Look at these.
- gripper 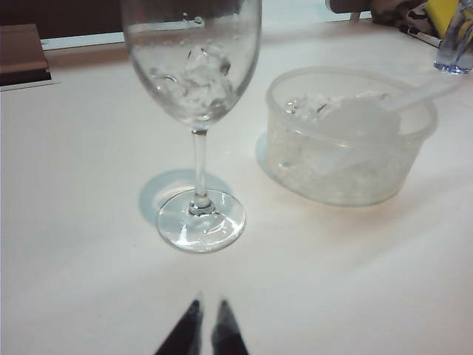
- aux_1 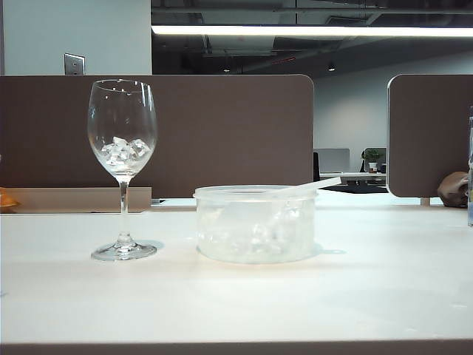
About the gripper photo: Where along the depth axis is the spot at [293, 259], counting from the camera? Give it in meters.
0.254m

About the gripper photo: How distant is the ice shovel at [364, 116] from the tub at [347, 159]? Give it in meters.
0.087m

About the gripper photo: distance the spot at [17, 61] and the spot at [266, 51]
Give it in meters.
0.414m

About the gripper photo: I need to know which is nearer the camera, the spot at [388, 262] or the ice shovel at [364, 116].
the spot at [388, 262]

